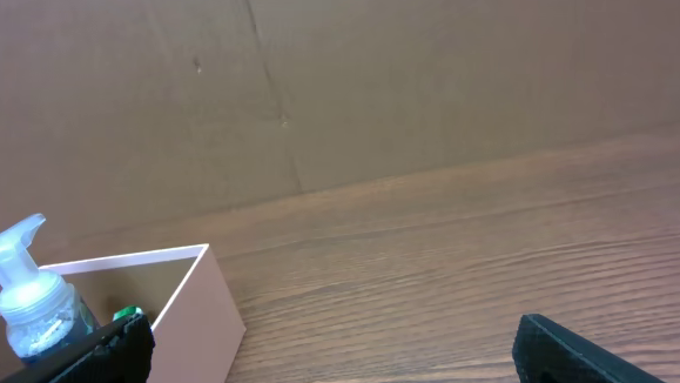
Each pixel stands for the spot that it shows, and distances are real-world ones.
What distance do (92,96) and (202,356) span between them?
480 millimetres

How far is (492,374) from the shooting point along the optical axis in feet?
0.921

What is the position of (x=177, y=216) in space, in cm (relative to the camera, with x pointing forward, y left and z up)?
(66.2, 28.6, -4.5)

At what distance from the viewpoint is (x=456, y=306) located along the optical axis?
1.141 feet

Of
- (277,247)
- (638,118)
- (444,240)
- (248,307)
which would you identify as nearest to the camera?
(248,307)

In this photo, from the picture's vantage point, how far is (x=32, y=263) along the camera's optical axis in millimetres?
277

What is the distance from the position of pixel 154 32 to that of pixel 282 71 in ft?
0.619

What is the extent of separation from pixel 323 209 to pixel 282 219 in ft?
0.210

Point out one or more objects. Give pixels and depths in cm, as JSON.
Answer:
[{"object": "box", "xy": [207, 310], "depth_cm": 31.0}, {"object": "bottle", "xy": [27, 297], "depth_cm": 27.0}]

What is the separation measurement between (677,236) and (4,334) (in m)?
0.620

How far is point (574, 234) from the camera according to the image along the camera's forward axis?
15.92 inches

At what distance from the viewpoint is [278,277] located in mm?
443

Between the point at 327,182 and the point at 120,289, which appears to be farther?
the point at 327,182

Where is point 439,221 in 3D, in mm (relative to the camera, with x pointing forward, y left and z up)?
(482, -125, -38)

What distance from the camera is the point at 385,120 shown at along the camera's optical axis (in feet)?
1.928

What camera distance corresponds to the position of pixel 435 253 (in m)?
0.424

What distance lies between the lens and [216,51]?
546 mm

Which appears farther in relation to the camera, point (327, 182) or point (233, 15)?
point (327, 182)
